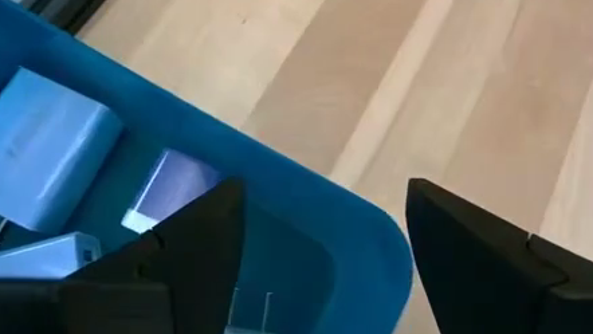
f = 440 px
The horizontal and vertical correction to target the blue tray near [326, 256] is 8 mm to the right and 65 mm down.
